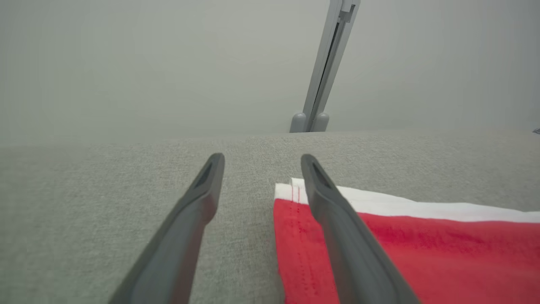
* **estimated depth of pixel (104, 227) (millimeters):** 142
* **estimated depth of the grey metal post seen at (327, 67) (millimeters):** 510
* **estimated depth of pixel (392, 58) (millimeters):** 520
* **estimated depth of pixel (190, 72) (millimeters):** 441
